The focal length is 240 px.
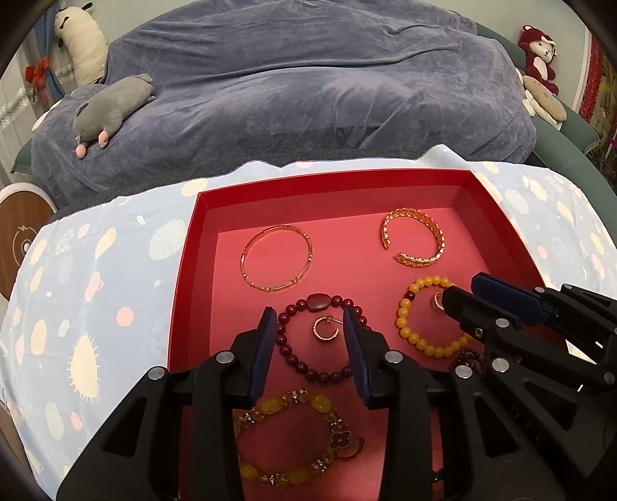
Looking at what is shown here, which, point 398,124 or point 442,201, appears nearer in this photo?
point 442,201

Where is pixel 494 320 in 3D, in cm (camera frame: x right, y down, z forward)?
(8.3, 3.1, 7.8)

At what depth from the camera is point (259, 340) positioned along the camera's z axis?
0.090m

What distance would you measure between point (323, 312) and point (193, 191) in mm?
201

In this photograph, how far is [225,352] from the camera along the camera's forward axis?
0.078 meters

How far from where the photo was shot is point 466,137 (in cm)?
64.1

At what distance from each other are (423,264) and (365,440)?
0.443 feet

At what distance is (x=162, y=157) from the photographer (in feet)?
1.951

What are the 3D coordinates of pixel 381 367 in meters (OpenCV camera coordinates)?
(0.026, 0.041, 0.074)

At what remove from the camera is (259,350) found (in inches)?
3.29

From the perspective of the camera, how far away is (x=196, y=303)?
140 millimetres

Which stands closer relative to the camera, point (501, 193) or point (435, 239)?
point (435, 239)

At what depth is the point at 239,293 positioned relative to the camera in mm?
168

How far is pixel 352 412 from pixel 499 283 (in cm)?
11.7

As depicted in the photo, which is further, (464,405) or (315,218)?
(315,218)

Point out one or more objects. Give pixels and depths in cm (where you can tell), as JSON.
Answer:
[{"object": "pale blue patterned cloth", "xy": [96, 269]}, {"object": "thin gold bangle", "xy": [277, 258]}, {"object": "chunky yellow bracelet", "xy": [293, 439]}, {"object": "grey-blue blanket", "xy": [308, 84], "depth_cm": 59.8}, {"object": "grey plush toy", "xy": [111, 112]}, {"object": "open gold cuff", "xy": [414, 241], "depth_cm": 19.0}]

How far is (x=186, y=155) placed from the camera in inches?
23.98

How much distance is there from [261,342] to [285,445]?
0.082 m
